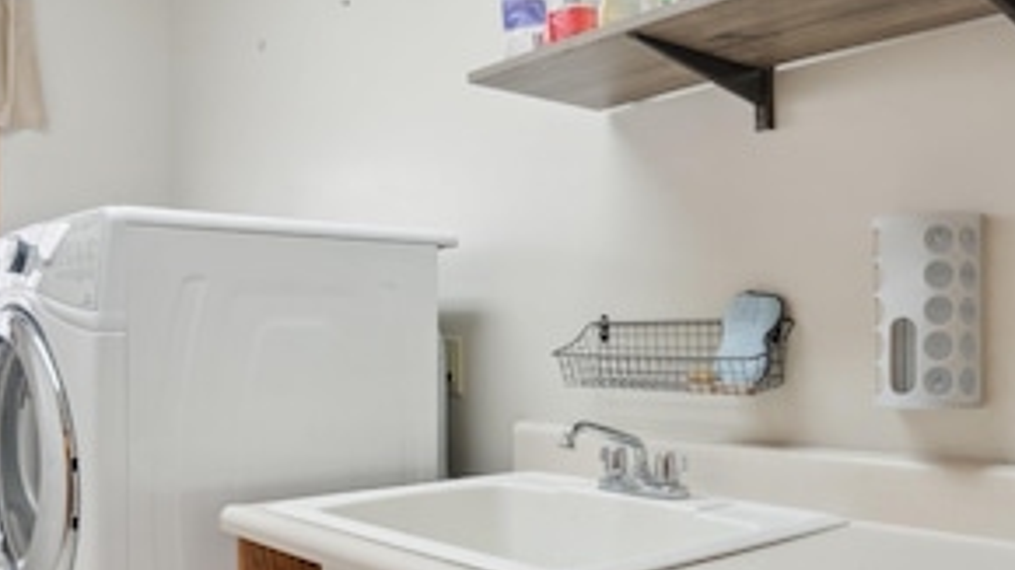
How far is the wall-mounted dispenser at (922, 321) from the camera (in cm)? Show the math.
Endpoints: (929, 212), (929, 409)
True size ≈ 26.4 cm
Size in pixels = 409 - 212 = 197 px
Focal length ≈ 1030 px
Distance from the camera = focal length × true size / size in pixels = 1030 × 26.4 / 197 = 138.0 cm
